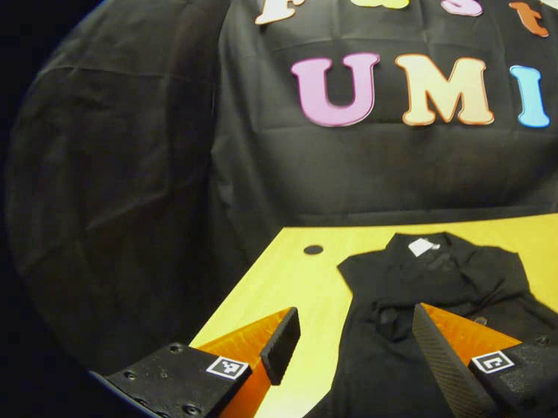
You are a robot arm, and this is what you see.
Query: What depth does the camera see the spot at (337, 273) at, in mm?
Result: 451
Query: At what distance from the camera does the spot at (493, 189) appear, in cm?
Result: 56.1
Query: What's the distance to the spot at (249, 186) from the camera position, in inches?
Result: 36.4
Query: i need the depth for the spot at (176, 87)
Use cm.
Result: 60.8
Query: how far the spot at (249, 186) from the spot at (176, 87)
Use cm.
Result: 51.2
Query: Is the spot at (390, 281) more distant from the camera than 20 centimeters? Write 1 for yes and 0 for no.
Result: 1
